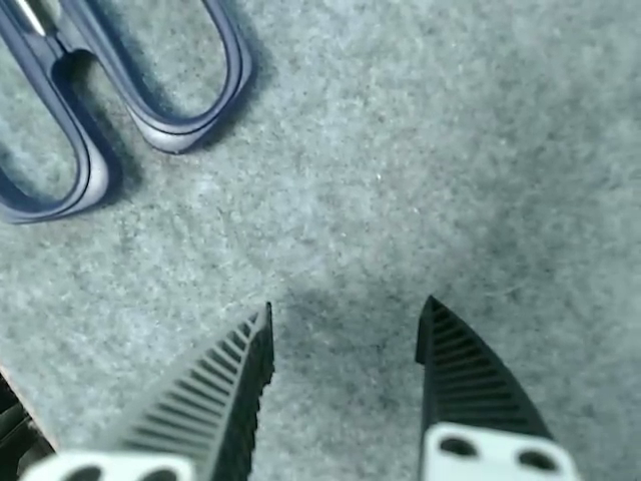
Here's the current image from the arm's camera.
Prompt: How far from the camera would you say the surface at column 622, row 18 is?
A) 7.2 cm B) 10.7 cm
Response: B)

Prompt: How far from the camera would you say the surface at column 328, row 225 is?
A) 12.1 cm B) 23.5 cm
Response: A)

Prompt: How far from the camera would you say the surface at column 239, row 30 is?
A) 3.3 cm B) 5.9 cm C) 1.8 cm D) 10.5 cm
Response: D)

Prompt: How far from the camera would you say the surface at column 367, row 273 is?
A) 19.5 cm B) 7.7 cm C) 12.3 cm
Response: C)

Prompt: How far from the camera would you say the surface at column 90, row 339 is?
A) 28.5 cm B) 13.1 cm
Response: B)

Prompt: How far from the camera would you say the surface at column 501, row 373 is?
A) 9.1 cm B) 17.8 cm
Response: A)

